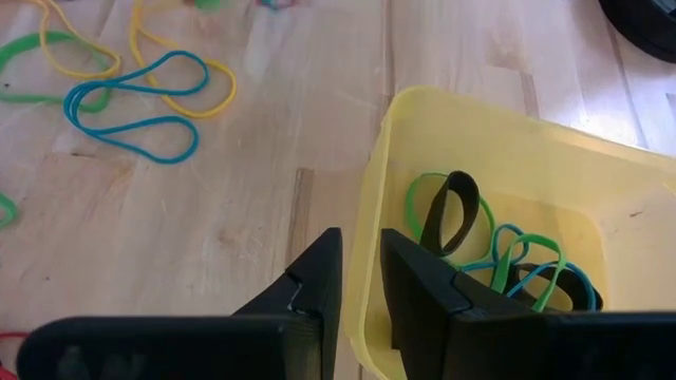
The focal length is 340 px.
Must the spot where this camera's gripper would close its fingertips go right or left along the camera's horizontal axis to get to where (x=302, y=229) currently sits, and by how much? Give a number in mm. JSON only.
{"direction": "left", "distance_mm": 29}

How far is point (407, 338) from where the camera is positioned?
0.086 metres

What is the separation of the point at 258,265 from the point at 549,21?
319 mm

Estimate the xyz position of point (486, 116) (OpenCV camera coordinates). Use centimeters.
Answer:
(7.4, -3.6, 16.9)

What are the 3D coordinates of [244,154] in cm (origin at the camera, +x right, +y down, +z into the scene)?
(-5.3, -2.0, 20.1)

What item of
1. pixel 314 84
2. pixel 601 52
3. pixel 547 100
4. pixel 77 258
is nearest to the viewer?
pixel 77 258

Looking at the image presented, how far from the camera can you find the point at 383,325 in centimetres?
18.0

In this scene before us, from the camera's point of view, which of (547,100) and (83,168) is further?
(547,100)

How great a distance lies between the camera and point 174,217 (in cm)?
18.1

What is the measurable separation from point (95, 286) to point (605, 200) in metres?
0.291

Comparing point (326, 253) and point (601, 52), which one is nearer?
point (326, 253)

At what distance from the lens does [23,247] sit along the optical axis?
0.163 m

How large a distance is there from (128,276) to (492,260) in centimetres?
19.7

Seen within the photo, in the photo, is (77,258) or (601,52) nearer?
(77,258)

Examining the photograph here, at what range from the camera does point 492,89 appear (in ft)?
0.844

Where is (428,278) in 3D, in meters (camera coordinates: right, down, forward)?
(0.020, 0.019, 0.075)

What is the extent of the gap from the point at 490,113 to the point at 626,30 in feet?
0.847

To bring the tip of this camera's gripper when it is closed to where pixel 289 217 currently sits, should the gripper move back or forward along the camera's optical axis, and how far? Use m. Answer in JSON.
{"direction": "forward", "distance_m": 0.084}

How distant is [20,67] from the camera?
193 millimetres

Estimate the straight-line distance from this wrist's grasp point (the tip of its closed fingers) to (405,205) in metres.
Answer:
0.104

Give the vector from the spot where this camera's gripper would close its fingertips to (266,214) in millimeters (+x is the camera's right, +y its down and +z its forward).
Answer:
(-49, -4, 82)

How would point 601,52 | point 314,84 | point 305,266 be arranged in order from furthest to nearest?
point 601,52 > point 314,84 > point 305,266

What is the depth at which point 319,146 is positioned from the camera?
21.2 cm

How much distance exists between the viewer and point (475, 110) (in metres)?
0.166

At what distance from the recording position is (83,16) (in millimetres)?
212

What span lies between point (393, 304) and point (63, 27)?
248 mm

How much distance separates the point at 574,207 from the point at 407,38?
167 mm
